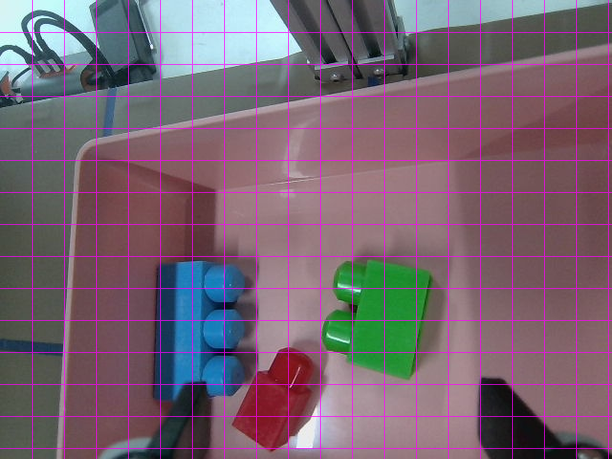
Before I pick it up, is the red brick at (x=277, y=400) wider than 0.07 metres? No.
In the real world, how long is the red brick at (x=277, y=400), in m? Roughly 0.06 metres.
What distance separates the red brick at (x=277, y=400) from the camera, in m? Roughly 0.28 metres.
